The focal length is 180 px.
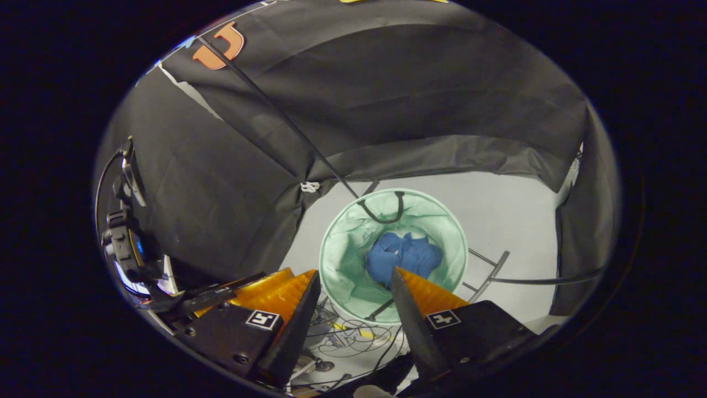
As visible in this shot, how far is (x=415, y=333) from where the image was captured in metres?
0.069

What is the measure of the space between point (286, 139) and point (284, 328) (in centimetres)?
72.5

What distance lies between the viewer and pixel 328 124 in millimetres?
594

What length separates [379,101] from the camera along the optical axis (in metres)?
0.508

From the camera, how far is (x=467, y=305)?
2.70 inches

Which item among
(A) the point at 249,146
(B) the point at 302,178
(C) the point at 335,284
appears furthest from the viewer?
(B) the point at 302,178

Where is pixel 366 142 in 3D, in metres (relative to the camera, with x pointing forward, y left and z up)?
(0.704, -0.048, 0.288)

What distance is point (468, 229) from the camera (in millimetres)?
498

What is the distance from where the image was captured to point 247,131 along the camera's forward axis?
55.9 centimetres

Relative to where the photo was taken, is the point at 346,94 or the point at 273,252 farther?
the point at 273,252

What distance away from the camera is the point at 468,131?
1.826 ft

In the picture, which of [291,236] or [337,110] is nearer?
[337,110]

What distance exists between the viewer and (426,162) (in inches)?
26.35

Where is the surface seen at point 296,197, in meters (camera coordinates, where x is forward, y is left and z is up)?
(1.019, 0.348, 0.043)

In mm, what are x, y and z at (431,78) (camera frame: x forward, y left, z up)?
(387, -242, 447)

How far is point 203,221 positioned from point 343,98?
3.182 ft

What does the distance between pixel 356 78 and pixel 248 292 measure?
66.1 centimetres

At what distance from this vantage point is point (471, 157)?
0.568m

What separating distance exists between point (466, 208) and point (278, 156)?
2.660 ft

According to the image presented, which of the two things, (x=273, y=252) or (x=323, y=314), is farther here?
(x=273, y=252)

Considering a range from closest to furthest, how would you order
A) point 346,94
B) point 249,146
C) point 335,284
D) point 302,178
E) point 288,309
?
point 288,309
point 335,284
point 346,94
point 249,146
point 302,178

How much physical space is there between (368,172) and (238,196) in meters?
0.758

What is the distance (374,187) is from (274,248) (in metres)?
0.822
